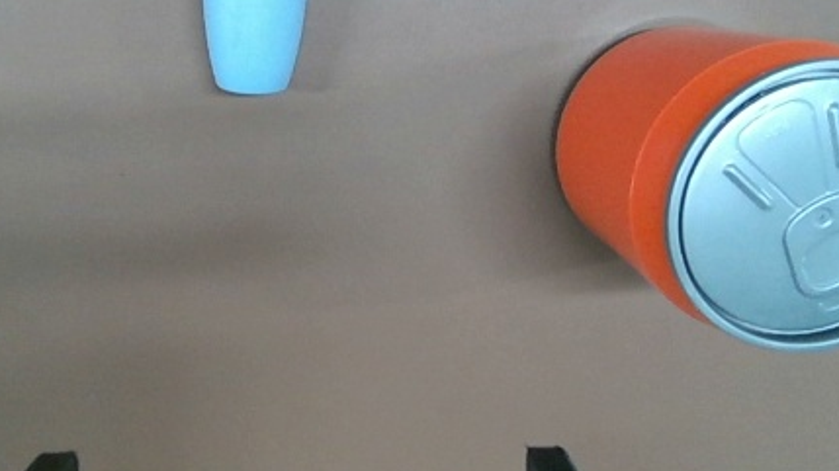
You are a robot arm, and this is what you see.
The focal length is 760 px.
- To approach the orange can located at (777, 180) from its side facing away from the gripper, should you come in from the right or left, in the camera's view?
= right
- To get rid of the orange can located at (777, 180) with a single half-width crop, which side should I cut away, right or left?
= right
